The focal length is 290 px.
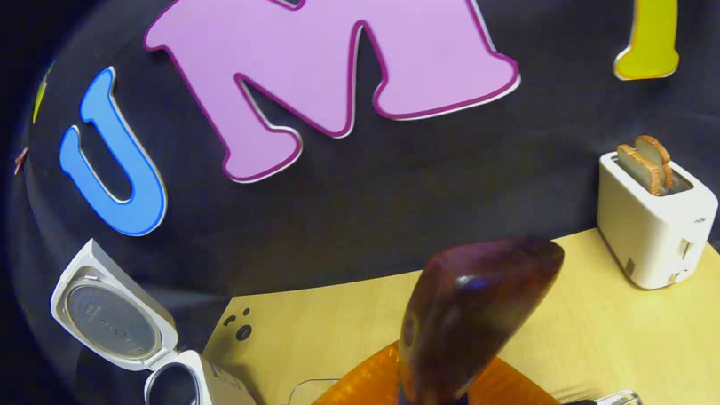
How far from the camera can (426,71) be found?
0.245 meters

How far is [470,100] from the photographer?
0.266 metres

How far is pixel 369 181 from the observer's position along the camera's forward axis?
362mm

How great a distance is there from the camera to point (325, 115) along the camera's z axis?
0.927 feet

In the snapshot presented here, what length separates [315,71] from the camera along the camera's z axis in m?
0.246

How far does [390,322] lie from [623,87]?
1.855 ft

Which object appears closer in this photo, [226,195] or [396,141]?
[396,141]

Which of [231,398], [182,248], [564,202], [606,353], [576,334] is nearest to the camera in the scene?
[606,353]

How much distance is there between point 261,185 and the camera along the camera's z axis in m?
0.358

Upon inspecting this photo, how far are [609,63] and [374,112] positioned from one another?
1.017 feet

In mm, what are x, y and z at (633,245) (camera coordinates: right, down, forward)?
(386, 65, 265)

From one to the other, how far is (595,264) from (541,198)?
16.7 cm

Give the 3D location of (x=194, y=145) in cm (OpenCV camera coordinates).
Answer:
(-20.9, -8.1, 30.6)

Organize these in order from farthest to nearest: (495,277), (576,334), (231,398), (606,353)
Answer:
(231,398) > (576,334) > (606,353) > (495,277)

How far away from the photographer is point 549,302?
1.111ft

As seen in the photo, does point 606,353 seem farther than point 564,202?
No

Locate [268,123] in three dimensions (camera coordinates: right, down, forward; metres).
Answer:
(-0.101, -0.094, 0.287)

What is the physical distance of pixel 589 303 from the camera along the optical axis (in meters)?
0.296

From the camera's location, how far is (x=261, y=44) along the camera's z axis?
223 millimetres

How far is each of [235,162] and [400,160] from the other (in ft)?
0.659

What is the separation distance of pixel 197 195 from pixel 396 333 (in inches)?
15.49

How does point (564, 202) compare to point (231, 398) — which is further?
point (564, 202)

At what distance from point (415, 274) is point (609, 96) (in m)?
0.484
